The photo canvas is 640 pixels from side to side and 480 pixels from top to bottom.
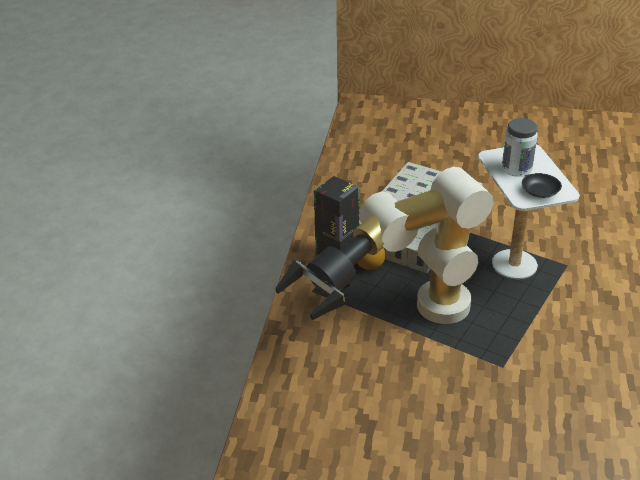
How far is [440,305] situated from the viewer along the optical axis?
6.228 feet

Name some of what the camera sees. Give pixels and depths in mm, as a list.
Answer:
- bowl [541,185]: 1855 mm

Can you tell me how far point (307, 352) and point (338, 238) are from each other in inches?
10.93

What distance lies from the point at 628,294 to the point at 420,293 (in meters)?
0.455

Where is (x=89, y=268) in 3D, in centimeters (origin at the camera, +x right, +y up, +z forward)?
(-76.8, -9.5, 303.1)

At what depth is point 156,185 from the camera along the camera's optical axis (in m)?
3.405

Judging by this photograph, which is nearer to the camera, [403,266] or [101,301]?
[403,266]

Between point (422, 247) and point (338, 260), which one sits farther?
point (422, 247)

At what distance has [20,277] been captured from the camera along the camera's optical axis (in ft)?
9.852

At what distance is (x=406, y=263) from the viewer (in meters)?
2.048

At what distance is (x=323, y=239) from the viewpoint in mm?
2023

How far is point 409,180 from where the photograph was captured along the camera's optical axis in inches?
87.61

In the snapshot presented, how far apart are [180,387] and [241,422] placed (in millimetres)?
932

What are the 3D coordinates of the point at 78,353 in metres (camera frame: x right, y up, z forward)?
(-0.722, -0.339, 2.720)

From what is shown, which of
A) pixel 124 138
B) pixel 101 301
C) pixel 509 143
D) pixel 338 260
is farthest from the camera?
pixel 124 138

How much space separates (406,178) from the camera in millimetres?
2232

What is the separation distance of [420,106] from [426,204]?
901 mm

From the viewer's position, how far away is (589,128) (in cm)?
250.1
